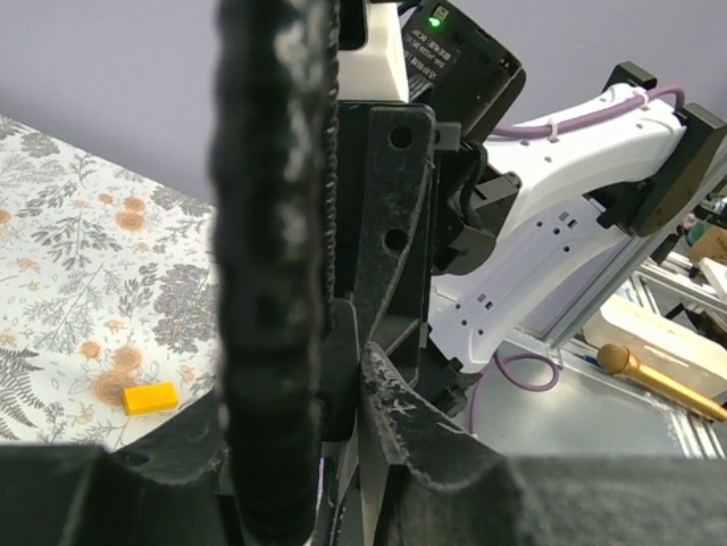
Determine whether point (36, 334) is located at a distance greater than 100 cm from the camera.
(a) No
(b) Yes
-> a
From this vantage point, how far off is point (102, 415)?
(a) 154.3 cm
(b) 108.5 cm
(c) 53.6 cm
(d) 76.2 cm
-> c
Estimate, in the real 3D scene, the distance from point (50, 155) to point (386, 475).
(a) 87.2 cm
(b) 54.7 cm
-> a
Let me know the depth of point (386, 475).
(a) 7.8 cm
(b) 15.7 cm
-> a
